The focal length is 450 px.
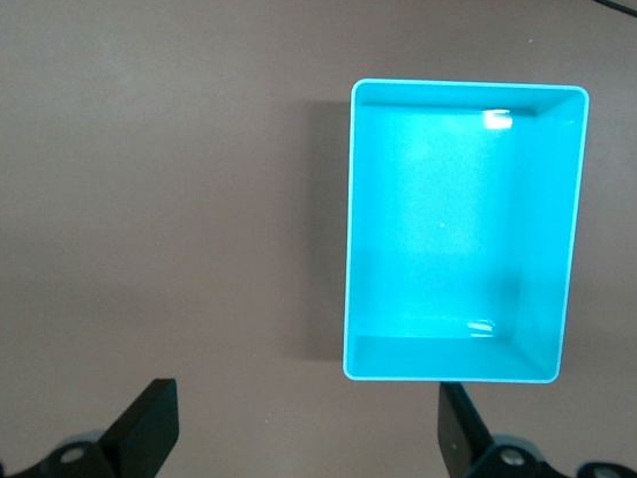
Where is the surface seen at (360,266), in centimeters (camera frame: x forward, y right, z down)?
(56.3, 5.3, 3.4)

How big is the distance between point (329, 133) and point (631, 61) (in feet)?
1.202

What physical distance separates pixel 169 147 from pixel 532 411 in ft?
1.909

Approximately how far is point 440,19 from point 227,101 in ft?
0.869

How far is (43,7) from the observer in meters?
0.520

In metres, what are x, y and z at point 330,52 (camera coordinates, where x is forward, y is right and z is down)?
(0.514, 0.014, -0.217)

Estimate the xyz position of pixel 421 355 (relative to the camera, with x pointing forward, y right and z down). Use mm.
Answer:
(532, 124, 139)

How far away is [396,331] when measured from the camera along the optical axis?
0.577 metres

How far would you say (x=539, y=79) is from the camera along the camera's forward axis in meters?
0.507

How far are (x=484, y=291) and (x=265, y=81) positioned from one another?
0.373m

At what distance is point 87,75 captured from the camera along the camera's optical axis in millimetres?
533

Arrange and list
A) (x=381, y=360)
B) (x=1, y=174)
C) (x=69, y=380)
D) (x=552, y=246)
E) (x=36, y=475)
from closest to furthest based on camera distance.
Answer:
1. (x=36, y=475)
2. (x=552, y=246)
3. (x=381, y=360)
4. (x=1, y=174)
5. (x=69, y=380)

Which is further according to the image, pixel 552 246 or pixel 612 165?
pixel 612 165

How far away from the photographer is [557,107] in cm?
46.6

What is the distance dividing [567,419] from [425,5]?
1.848 feet

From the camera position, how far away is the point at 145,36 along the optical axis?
0.520 meters

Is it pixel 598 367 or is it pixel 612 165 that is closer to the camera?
pixel 612 165

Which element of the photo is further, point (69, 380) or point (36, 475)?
point (69, 380)

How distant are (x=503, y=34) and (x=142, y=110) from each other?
1.424ft

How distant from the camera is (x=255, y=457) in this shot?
0.621m

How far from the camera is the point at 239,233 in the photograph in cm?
56.1

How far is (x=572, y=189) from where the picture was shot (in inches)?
17.27

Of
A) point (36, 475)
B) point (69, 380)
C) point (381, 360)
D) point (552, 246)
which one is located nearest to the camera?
point (36, 475)
